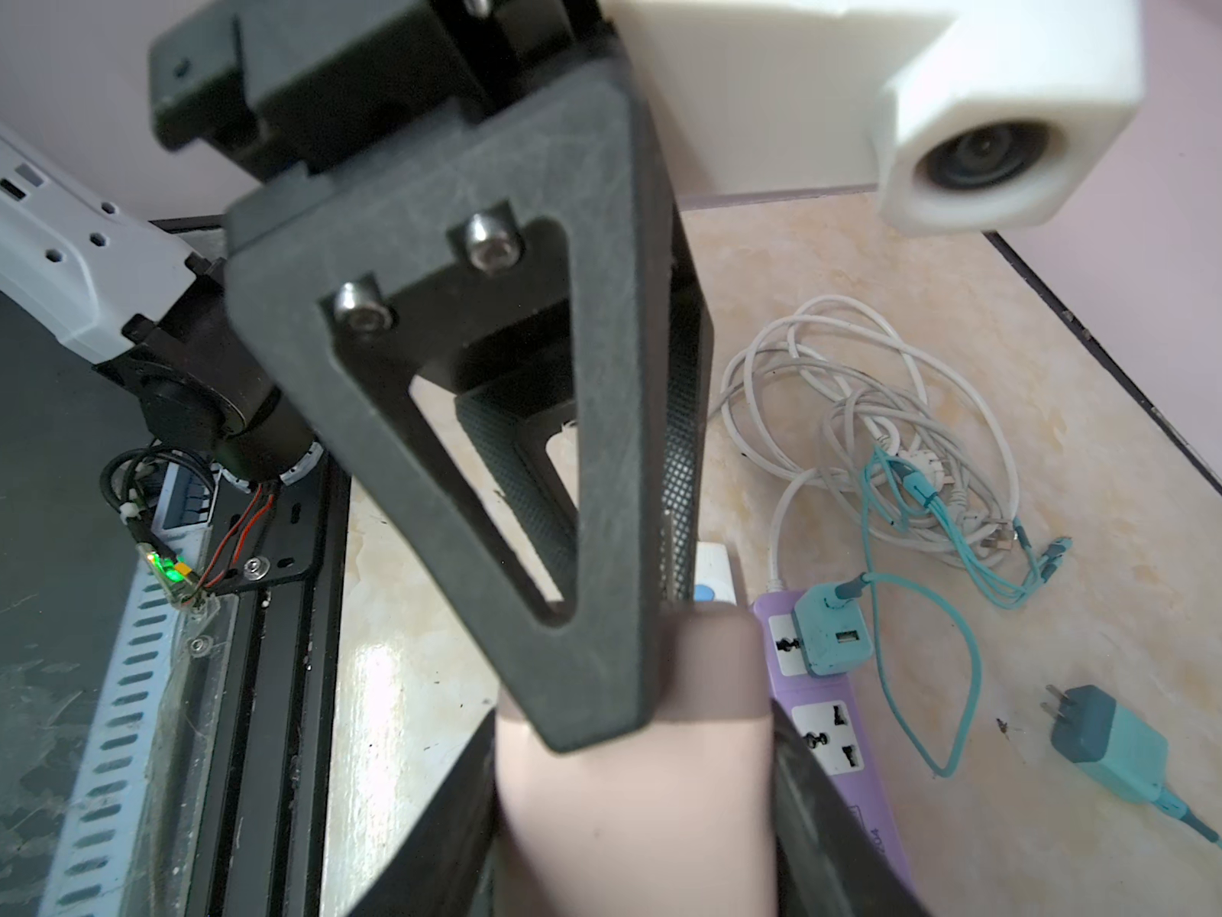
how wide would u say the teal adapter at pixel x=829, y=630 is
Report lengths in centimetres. Around 4.0 cm, I'd say.
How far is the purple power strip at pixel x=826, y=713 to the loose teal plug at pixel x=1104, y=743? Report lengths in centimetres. Estimated: 16.8 cm.
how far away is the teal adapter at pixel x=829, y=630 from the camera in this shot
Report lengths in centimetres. Its depth is about 28.3 cm.
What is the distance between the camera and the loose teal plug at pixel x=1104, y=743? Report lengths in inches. 12.0 in.
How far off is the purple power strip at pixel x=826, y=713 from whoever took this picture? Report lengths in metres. The depth is 0.301 m.
